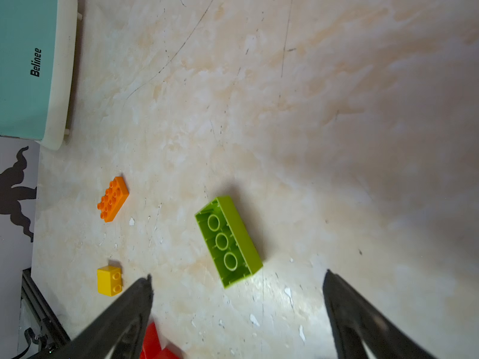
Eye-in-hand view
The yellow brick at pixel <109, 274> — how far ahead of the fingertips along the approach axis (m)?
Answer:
I'd say 0.129 m.
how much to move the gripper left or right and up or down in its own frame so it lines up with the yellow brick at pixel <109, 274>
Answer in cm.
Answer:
The gripper should go 18.1 cm to the left and 15.8 cm down.
